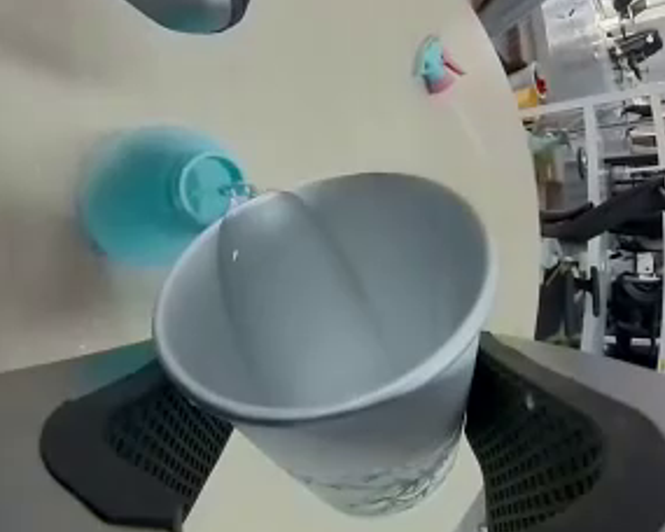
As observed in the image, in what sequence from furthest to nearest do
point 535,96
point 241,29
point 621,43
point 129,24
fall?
point 621,43 > point 535,96 > point 241,29 > point 129,24

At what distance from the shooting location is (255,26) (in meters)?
0.247

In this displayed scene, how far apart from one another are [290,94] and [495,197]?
1.335 feet

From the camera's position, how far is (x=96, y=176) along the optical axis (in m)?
0.199

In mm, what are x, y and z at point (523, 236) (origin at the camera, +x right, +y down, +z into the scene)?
(370, -43, 633)

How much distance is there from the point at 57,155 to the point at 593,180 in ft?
6.741

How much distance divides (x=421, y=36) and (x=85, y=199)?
42.7cm

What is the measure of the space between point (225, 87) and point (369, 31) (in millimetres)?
197

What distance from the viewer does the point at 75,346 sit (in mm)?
205

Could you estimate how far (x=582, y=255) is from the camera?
1648 millimetres

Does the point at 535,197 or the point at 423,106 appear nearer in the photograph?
the point at 423,106

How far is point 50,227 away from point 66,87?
0.291 feet

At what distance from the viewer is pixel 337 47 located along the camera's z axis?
0.998 feet

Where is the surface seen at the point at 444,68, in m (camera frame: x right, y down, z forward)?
(0.146, -0.247, 0.387)

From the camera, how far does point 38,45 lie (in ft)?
0.510

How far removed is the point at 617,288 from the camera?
213.7cm

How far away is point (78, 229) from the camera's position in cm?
19.7

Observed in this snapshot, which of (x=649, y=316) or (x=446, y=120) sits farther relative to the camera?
(x=649, y=316)

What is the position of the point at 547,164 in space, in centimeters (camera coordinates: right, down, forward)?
(141.0, -60.1, 200.1)

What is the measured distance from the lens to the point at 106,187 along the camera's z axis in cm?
20.3

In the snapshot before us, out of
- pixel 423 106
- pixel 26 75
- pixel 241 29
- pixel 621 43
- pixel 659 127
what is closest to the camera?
pixel 26 75

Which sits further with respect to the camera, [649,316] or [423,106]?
[649,316]

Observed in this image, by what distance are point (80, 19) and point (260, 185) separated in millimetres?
180
